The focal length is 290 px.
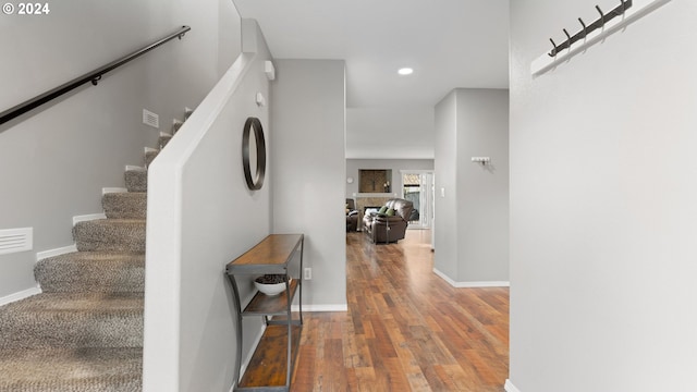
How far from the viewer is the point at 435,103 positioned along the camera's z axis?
14.4 ft

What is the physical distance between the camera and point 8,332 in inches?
53.7

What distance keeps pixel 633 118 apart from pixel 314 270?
8.27ft

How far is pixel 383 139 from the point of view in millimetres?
7363

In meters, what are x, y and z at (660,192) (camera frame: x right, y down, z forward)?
(0.99, -0.01, 0.93)

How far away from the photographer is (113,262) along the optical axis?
1.68m

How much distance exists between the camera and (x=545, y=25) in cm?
144

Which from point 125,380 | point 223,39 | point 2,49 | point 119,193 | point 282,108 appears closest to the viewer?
point 125,380

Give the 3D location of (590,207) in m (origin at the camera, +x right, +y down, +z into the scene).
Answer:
(0.98, 0.05, 1.18)

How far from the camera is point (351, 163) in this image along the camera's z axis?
1084cm

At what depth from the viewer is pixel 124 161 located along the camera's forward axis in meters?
2.40

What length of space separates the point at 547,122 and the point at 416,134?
5.43 metres

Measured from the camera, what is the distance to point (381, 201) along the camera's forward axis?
1089 centimetres

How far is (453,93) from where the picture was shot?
3.79m

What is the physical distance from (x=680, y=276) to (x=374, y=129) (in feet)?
18.4

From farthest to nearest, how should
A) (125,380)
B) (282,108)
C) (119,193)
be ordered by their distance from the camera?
(282,108) > (119,193) > (125,380)

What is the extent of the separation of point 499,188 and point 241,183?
3214 millimetres

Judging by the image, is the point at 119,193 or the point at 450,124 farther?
the point at 450,124

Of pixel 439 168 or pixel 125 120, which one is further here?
pixel 439 168

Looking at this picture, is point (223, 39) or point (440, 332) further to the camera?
point (223, 39)

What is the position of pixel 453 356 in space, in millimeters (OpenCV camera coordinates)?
(756, 1155, 2102)

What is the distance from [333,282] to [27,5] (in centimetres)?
285

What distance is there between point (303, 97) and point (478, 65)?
185 centimetres
